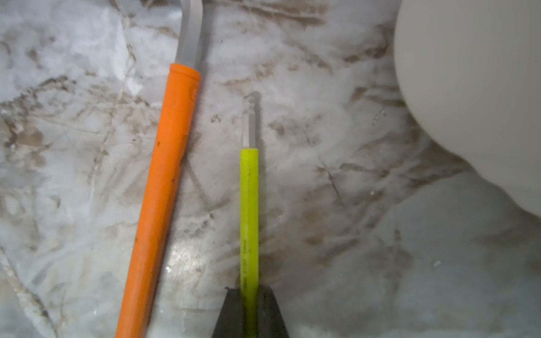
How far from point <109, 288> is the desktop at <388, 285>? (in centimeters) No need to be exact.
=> Approx. 12 centimetres
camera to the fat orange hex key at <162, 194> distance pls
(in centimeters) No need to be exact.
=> Approx. 9 centimetres
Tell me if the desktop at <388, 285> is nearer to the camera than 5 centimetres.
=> No
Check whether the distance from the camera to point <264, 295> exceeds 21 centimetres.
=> No
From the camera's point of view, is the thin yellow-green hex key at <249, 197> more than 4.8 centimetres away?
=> Yes
